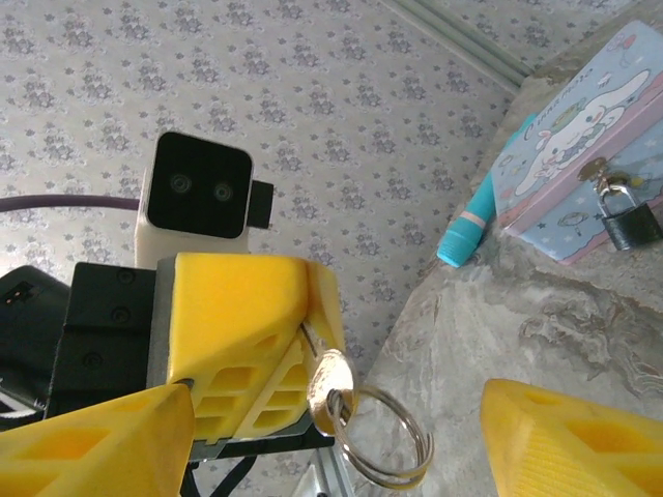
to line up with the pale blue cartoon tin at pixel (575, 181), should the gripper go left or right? Right
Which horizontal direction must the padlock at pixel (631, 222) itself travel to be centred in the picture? Left
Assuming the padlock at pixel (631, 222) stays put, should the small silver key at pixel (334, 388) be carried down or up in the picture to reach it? Up
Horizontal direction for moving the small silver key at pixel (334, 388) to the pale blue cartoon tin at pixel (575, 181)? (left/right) Right
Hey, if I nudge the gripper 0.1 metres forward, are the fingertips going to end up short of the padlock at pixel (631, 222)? Yep
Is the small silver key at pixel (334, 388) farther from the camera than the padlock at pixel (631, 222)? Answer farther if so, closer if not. Closer
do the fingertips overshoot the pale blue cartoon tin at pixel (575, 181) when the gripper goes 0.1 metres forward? Nope
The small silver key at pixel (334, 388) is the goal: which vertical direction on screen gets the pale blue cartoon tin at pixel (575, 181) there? Down
